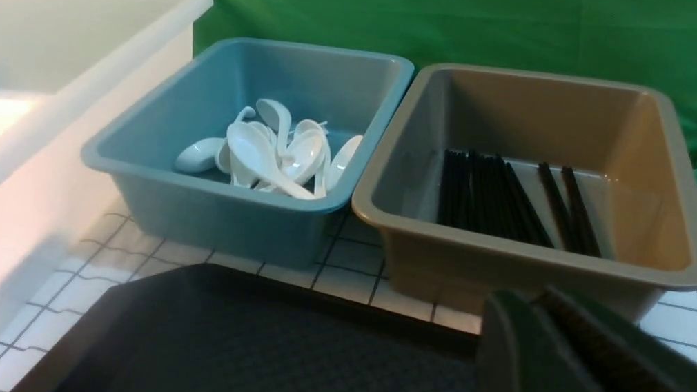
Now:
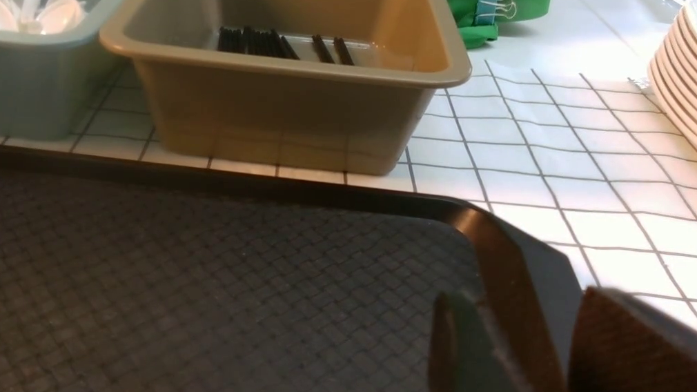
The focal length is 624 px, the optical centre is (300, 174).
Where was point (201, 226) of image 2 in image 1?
[426, 384]
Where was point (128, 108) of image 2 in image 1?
[361, 238]
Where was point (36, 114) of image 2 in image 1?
[290, 251]
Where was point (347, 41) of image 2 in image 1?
[576, 170]
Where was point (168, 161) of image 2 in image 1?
[396, 303]
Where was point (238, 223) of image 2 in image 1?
[460, 386]
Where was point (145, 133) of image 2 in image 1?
[376, 268]
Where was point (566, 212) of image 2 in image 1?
out of view
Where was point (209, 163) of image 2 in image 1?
[433, 312]
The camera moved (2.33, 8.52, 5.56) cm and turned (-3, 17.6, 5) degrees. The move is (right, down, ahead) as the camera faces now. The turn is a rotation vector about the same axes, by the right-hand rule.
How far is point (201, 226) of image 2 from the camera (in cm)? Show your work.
Match in image 1: (426, 384)
Lens distortion: small
Corrected for the turn = (426, 384) rotated by (3, -17.6, -5) degrees = (248, 342)
Parallax in y = 342 - 226 = 116 px
Pixels from centre = 342 - 174 = 168 px
Depth = (focal length * move down - pixels from centre * move ahead) / parallax = (624 * 8.52 - 168 * 5.56) / 116 = (5316.48 - 934.08) / 116 = 4382.4 / 116 = 37.8 cm
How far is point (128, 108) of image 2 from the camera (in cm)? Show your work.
Match in image 1: (361, 238)
Lens distortion: small
Corrected for the turn = (361, 238) rotated by (3, -17.6, -5) degrees = (172, 209)
Parallax in y = 209 - 108 = 101 px
Pixels from centre = 209 - 174 = 35 px
Depth = (focal length * move down - pixels from centre * move ahead) / parallax = (624 * 8.52 - 35 * 5.56) / 101 = (5316.48 - 194.6) / 101 = 5121.88 / 101 = 50.7 cm
